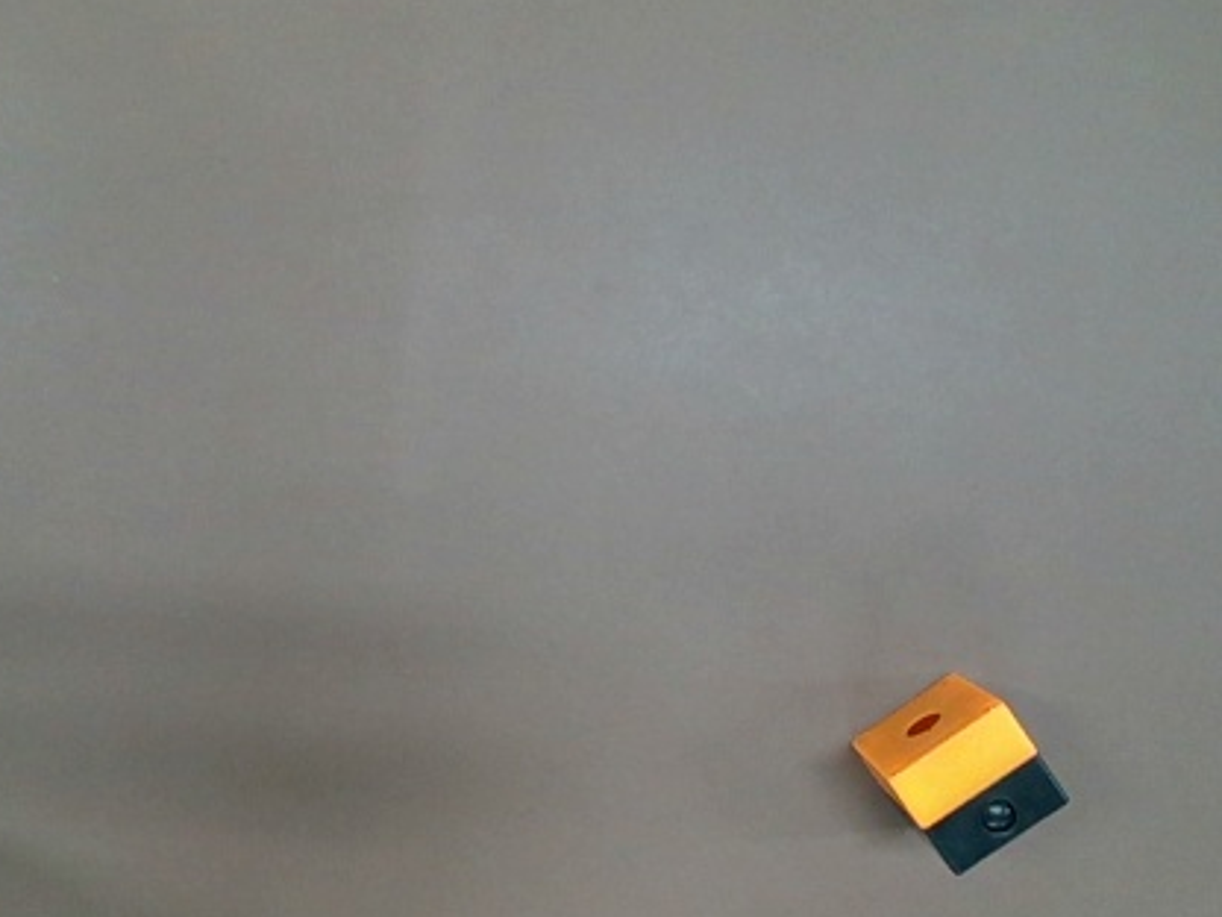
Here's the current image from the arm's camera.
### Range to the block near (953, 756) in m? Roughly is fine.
Roughly 0.58 metres

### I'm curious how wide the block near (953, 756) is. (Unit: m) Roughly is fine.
Roughly 0.07 metres

